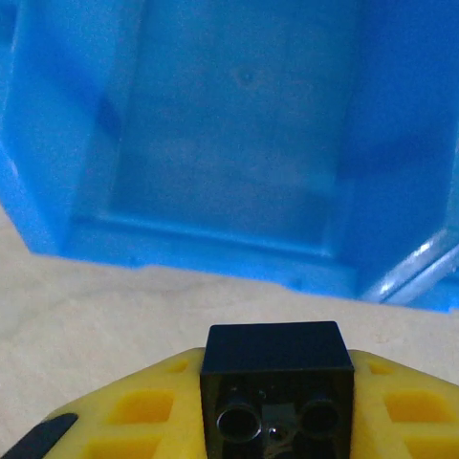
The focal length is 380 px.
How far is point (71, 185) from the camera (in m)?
0.149
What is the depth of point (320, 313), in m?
0.231
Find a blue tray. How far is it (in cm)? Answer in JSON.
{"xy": [309, 145], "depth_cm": 22.6}
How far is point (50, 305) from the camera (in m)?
0.201
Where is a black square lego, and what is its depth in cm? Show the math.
Position in the image: (276, 384)
Opposite edges: (201, 390), (352, 390)
Size in pixels = 352 - 201 = 151 px
Actual size ≈ 2.9 cm
Distance from the camera = focal length × actual size / size in pixels = 380 × 2.9 / 151 = 7.3 cm
